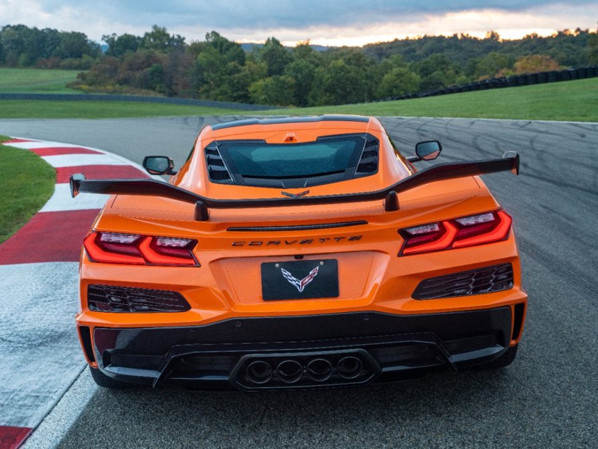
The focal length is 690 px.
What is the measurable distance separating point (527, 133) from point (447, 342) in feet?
41.6

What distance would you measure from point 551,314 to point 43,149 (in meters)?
13.3

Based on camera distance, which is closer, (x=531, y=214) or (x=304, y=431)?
(x=304, y=431)

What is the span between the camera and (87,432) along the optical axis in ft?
9.70

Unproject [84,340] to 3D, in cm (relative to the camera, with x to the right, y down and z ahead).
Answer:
(-94, 50, 298)

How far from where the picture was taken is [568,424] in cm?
288

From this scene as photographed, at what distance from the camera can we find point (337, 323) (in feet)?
8.99

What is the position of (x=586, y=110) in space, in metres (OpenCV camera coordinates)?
(8.00, -3.18, 19.28)

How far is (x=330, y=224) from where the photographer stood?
2.78 m

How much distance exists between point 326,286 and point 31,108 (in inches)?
1421

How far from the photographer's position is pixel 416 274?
2.79 meters

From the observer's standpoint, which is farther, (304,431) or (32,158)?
(32,158)

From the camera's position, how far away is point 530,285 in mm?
4852

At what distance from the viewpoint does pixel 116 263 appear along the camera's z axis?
2.89m

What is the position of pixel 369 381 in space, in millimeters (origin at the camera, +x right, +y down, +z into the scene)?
(288, 643, 2826)

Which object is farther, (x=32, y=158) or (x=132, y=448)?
(x=32, y=158)

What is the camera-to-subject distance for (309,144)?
12.3 feet

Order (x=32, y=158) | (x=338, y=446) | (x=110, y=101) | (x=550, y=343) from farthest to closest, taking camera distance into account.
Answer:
(x=110, y=101) > (x=32, y=158) > (x=550, y=343) > (x=338, y=446)

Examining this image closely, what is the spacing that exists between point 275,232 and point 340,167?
89 centimetres

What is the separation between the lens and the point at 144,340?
2849mm

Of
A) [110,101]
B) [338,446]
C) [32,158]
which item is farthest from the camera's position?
[110,101]

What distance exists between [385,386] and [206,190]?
130cm

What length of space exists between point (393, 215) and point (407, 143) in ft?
36.1
